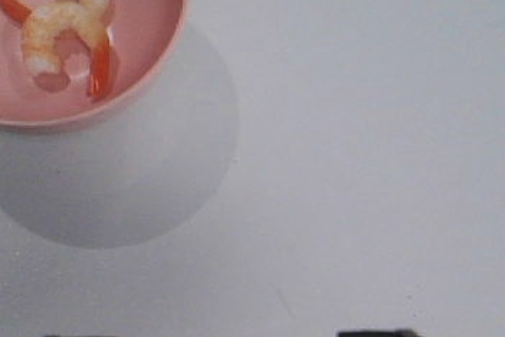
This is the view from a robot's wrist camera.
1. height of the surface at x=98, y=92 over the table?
Its height is 0.7 inches.
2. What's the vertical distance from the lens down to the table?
The camera is at 13.4 inches.
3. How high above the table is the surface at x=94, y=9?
Its height is 0.8 inches.
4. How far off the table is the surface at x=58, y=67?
Its height is 0.7 inches.
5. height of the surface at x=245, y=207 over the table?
It's 0.0 inches up.
